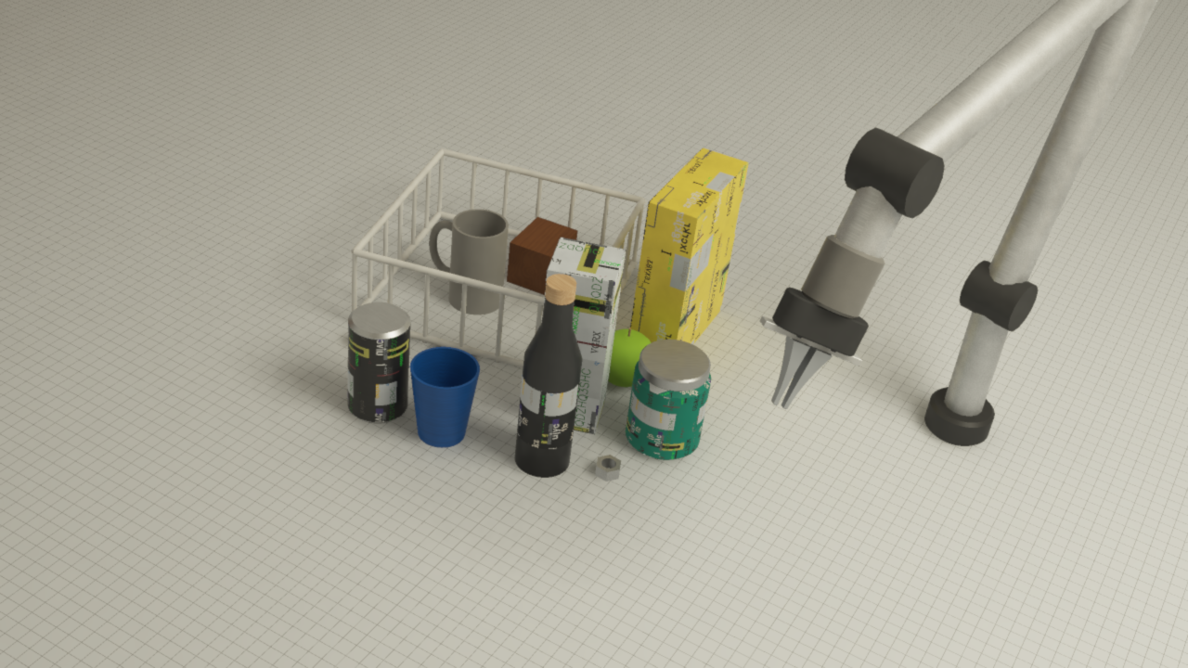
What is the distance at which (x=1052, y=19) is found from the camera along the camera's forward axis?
131.1 centimetres

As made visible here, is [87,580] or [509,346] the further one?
[509,346]

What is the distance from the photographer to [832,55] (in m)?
2.504

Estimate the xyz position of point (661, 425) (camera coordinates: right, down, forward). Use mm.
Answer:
(72, 98, 1532)

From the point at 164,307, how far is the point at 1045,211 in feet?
3.311

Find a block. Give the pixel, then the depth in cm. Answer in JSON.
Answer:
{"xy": [535, 253], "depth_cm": 177.7}

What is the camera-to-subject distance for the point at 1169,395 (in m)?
1.767

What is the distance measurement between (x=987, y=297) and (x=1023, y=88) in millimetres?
320

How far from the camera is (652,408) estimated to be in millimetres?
1525

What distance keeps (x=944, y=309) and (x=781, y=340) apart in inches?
9.82

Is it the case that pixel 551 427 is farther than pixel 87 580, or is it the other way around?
pixel 551 427

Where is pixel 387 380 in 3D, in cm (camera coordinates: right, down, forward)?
(-22.1, 5.0, 153.0)

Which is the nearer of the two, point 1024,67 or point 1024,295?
point 1024,67

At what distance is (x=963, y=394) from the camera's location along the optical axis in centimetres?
161.7

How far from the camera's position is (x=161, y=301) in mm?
1709

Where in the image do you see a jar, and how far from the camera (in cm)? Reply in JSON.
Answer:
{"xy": [668, 399], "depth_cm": 151.1}

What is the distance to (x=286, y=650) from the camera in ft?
4.249

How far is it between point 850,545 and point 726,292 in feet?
1.528

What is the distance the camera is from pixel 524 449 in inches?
59.44
